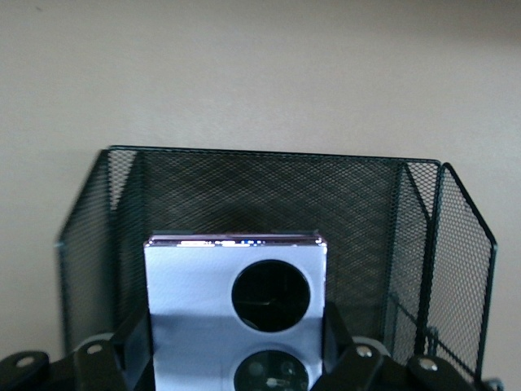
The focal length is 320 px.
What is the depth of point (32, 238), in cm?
27.8
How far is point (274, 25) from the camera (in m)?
0.276
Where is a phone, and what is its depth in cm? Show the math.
Location: (203, 285)
Opposite edges: (149, 313), (324, 311)
Apparent span = √((324 - 149)² + (313 - 311)²) = 175 px
True span ≈ 7.6 cm
Depth = focal length × true span / apparent span = 320 × 7.6 / 175 = 13.9 cm
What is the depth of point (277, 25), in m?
0.277
